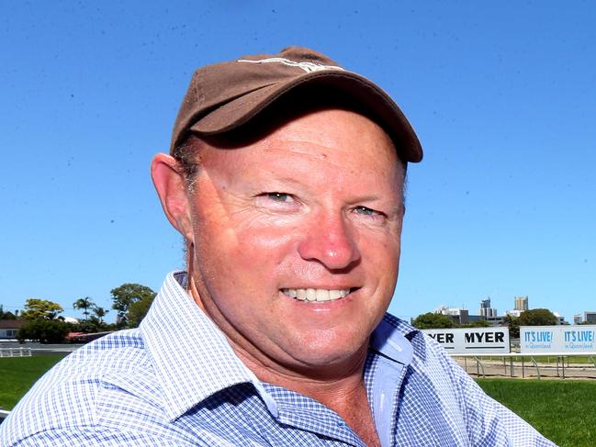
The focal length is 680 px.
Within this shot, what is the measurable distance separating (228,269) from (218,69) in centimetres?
48

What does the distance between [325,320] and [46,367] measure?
3378 centimetres

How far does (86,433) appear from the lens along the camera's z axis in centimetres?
120

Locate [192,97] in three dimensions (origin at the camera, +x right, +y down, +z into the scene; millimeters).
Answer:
(-250, -298, 1608)

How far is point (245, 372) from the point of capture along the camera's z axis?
1.43 meters

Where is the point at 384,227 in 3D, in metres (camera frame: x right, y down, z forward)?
(0.21, 0.01, 1.63)

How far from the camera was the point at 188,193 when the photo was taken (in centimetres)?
163

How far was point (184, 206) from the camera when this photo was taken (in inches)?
66.6

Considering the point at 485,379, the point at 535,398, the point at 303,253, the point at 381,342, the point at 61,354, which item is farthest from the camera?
the point at 61,354

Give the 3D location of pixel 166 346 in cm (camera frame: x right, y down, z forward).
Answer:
(-28, 26, 144)

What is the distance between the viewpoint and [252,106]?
1.46 meters

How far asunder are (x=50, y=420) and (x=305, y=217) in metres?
0.65

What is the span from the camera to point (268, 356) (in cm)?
162

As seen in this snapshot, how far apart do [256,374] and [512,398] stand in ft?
56.8

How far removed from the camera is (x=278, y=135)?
60.4 inches

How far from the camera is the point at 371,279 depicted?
1.60 m

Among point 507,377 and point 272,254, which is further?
point 507,377

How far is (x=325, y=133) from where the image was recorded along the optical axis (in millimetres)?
1559

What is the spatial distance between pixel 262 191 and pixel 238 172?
7 cm

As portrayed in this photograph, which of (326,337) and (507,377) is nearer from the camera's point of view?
(326,337)

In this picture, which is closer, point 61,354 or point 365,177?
point 365,177

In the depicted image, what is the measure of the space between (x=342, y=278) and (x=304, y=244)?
123 millimetres

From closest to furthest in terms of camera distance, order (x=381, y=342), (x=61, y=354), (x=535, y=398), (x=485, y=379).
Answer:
1. (x=381, y=342)
2. (x=535, y=398)
3. (x=485, y=379)
4. (x=61, y=354)
